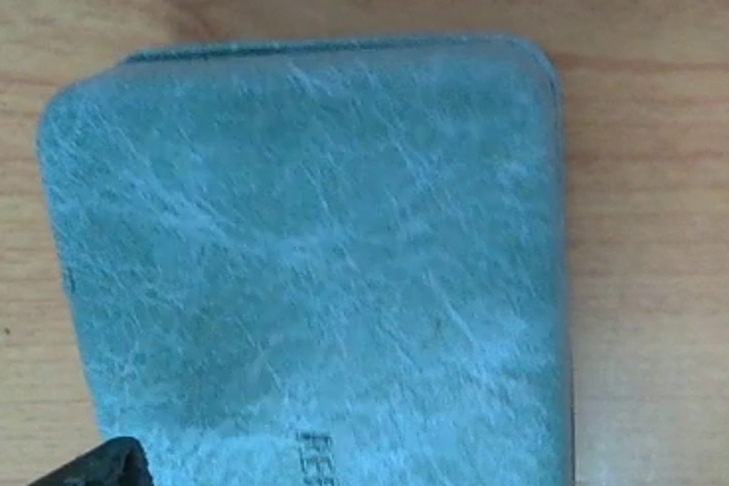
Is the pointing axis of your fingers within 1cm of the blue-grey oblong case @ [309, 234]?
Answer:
no
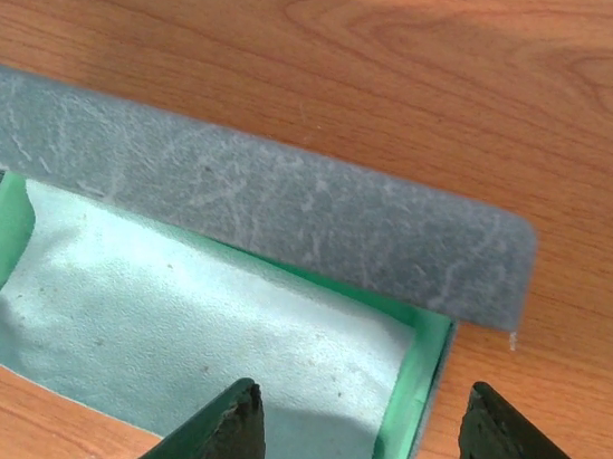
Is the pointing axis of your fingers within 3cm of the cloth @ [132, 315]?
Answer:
no
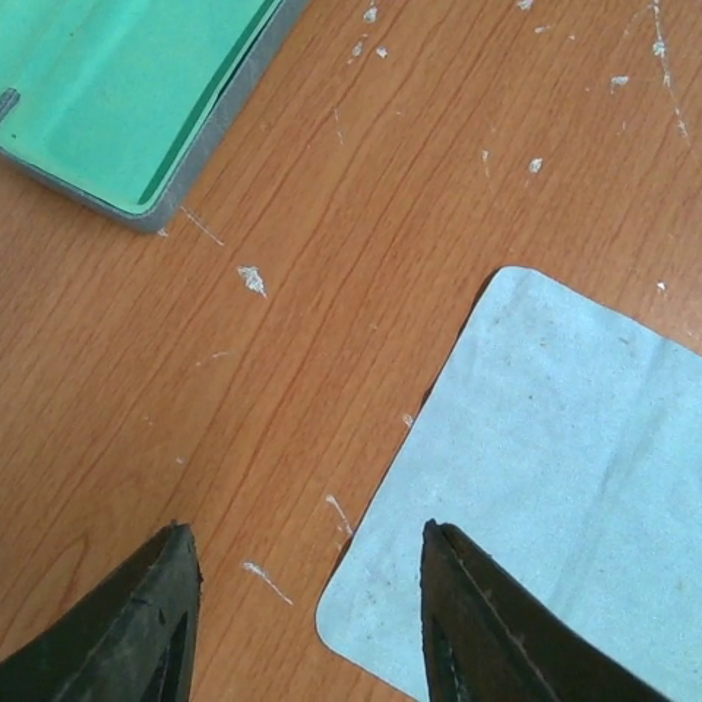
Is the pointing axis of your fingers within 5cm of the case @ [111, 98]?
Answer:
no
